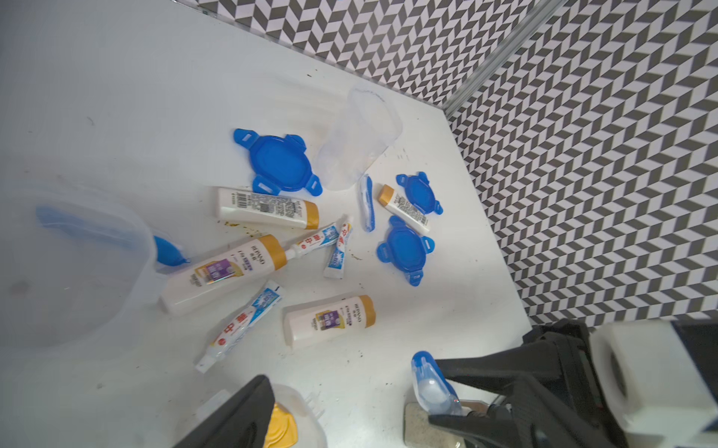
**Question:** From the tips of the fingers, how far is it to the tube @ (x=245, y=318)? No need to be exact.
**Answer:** 23 cm.

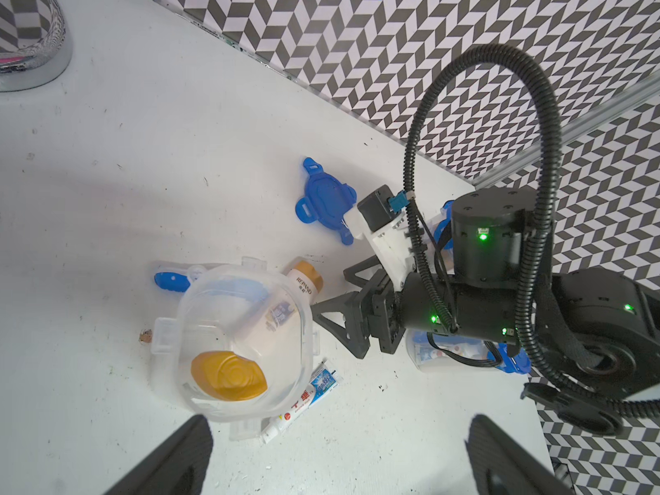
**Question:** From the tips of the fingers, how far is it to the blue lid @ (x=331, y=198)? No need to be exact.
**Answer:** 35 cm.

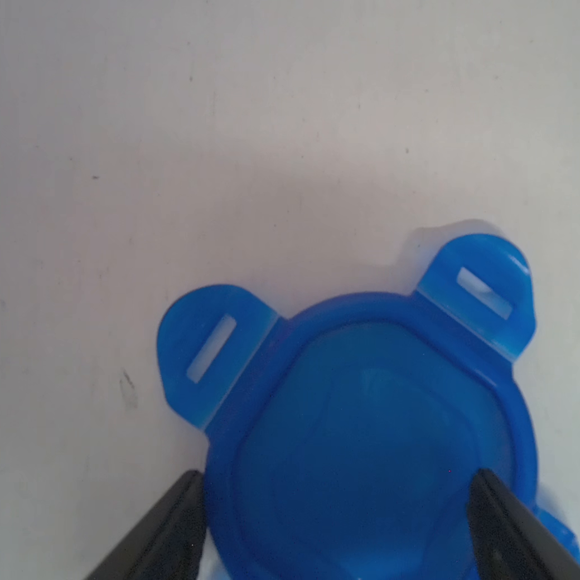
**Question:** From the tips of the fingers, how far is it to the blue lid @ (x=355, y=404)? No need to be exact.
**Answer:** 2 cm.

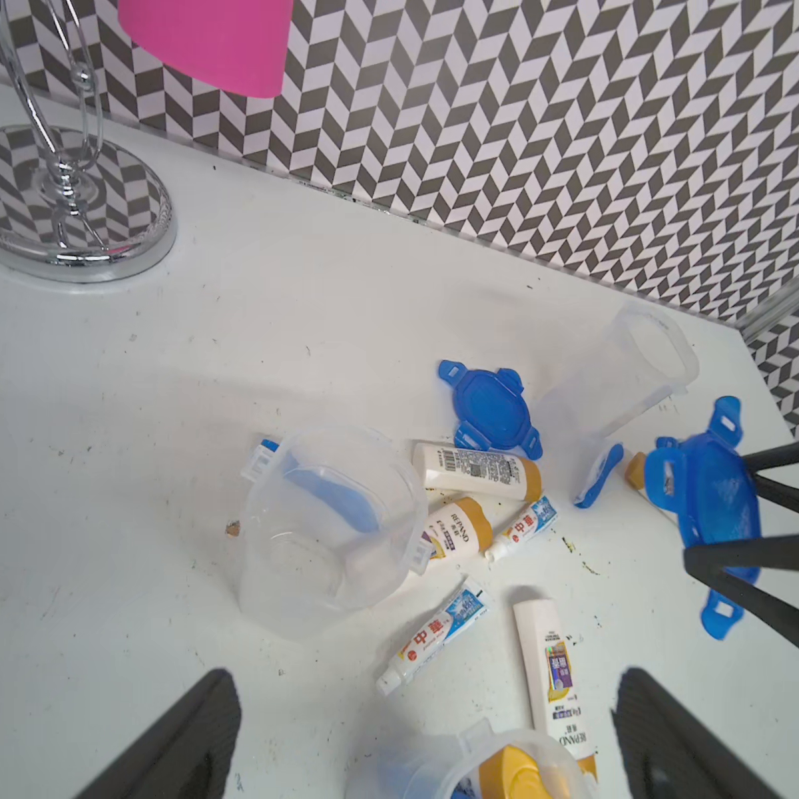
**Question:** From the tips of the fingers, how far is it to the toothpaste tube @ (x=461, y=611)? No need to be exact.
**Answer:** 26 cm.

